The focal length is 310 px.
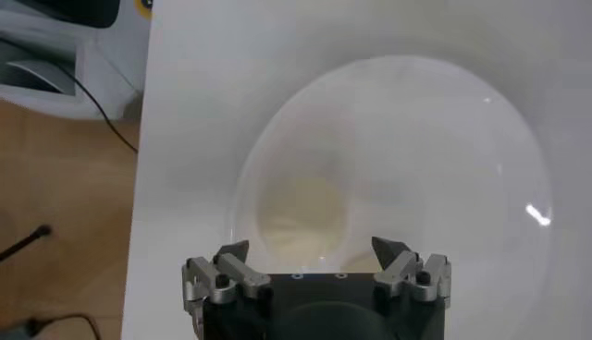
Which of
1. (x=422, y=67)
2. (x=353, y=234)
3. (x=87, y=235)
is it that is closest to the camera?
(x=422, y=67)

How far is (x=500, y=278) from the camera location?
316 millimetres

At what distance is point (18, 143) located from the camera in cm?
93.4

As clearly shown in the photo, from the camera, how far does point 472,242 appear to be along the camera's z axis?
313mm

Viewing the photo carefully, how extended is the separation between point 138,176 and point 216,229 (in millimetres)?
87

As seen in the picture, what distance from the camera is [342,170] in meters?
0.292

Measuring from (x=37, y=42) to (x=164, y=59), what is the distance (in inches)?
28.55

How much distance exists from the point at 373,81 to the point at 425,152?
0.293 ft

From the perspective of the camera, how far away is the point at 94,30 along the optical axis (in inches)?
28.41

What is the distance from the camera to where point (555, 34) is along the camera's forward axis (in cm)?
31.2

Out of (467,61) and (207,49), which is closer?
(207,49)

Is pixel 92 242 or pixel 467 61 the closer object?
pixel 467 61

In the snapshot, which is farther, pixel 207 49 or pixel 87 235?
pixel 87 235

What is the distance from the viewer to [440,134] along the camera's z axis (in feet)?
0.974

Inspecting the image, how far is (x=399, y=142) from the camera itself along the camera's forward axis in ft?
0.968

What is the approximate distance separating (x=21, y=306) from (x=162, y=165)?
1.111 meters

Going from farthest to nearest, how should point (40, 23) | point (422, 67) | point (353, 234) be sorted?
point (40, 23)
point (353, 234)
point (422, 67)

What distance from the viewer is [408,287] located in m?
0.156

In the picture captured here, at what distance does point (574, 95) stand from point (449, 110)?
154 mm

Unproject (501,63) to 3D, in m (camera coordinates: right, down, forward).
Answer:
(0.208, -0.115, 0.308)

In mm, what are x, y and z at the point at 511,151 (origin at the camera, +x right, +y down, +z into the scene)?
(207, -24, 293)

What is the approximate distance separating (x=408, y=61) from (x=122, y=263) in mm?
1058

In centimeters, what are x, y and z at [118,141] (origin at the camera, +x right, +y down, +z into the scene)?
(-56.5, -10.7, 95.3)
